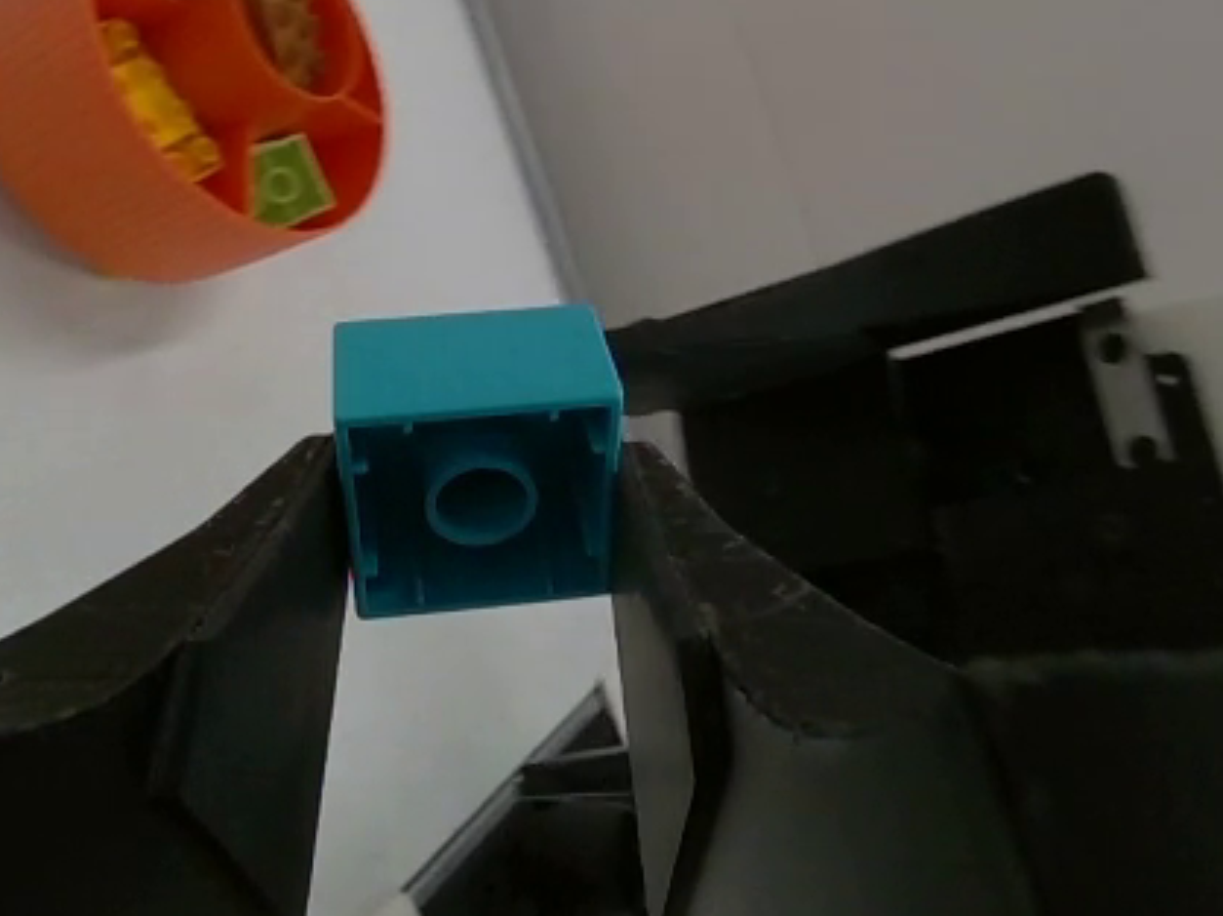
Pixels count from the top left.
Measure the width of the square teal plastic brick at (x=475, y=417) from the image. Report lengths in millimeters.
Probably around 31 mm.
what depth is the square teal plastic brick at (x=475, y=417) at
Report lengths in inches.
Approximately 5 in.
